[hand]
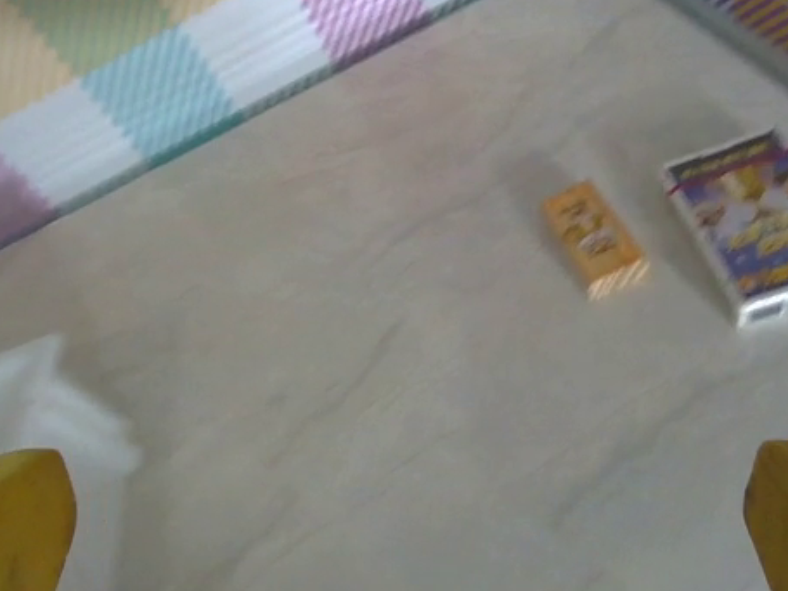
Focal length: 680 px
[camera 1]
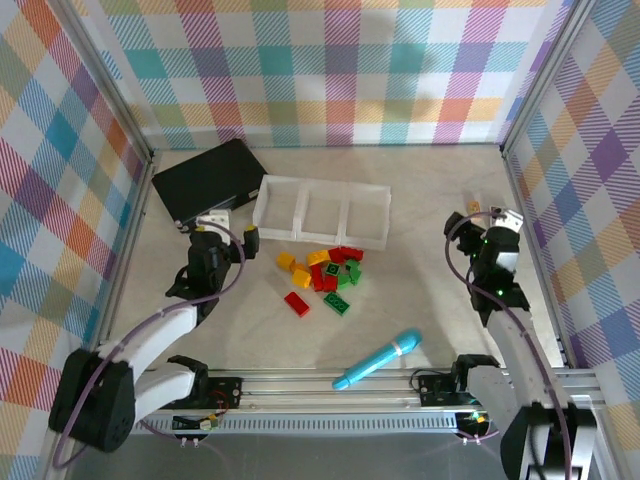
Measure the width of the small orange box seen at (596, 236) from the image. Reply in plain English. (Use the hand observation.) About 3.2 centimetres across.
